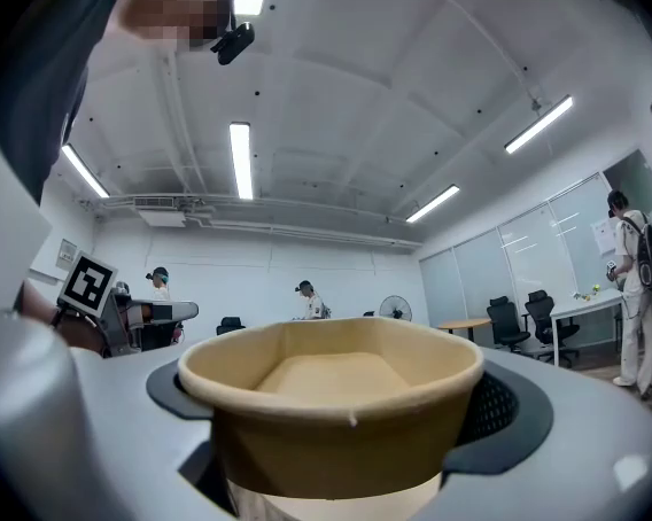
front-most of point x=352, y=107, point x=489, y=262: Point x=352, y=107
point x=255, y=294 distance from viewpoint: 3.2 meters
straight-line distance point x=255, y=294 to point x=365, y=194: 3.3 meters
lens-to-point x=365, y=194 distance: 4.0 meters
range to point x=463, y=234: 3.3 meters
spatial distance point x=352, y=107 to point x=481, y=294: 4.2 meters
point x=481, y=294 camera depth: 2.8 meters
